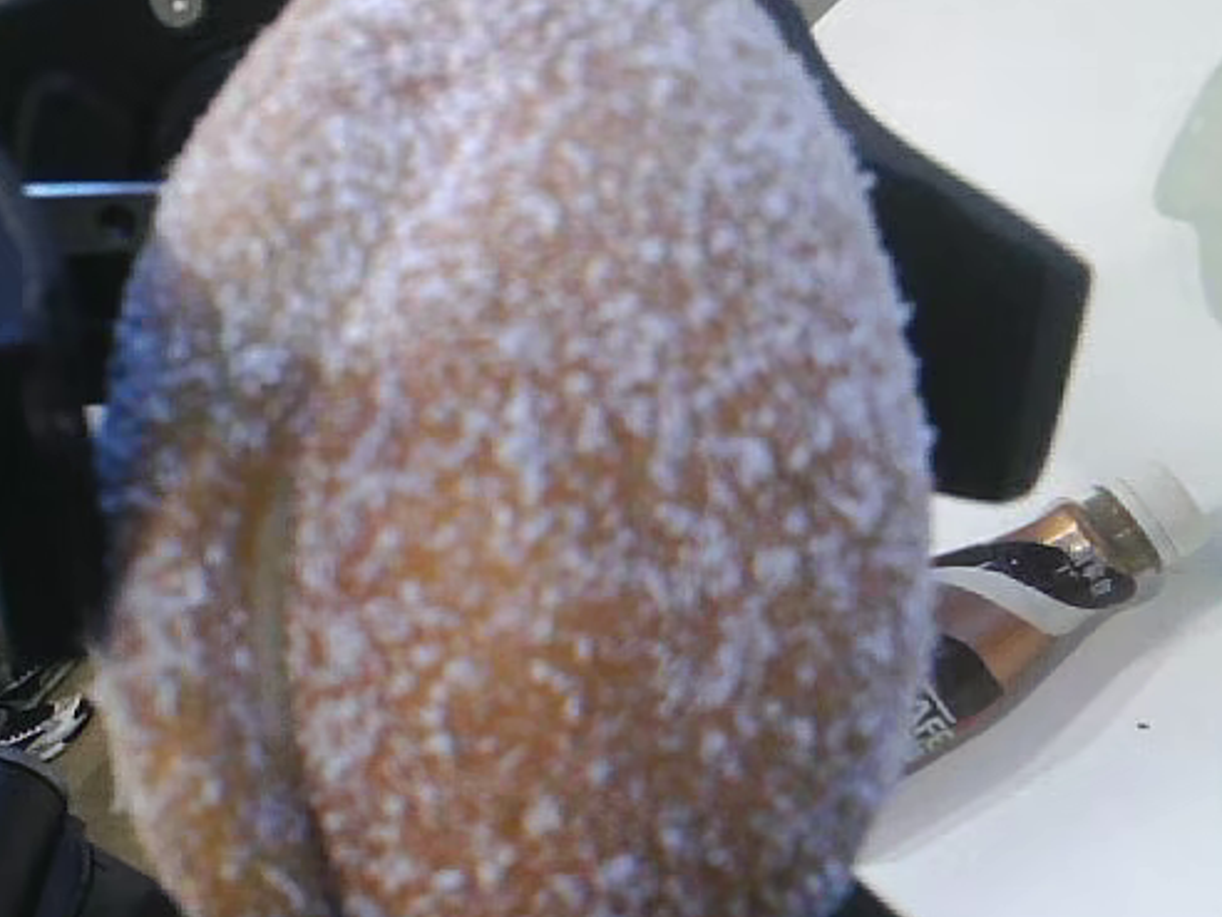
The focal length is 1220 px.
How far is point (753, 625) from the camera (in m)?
0.067
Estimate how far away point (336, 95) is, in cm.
6.9
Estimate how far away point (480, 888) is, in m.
0.067
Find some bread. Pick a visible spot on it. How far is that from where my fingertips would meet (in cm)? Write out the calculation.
Where the fingertips would meet: pixel (491, 765), depth ≈ 12.1 cm
Bread: pixel (517, 483), depth ≈ 6.5 cm
Ahead = object depth − fingertip depth = 6.5 − 12.1 = -5.6 cm
Right of the fingertips ≈ 0.2 cm
Down from the fingertips ≈ -2.7 cm
Straight-line distance = √(ahead² + right² + down²) = √((-5.6)² + 0.2² + (-2.7)²) = 6.2 cm
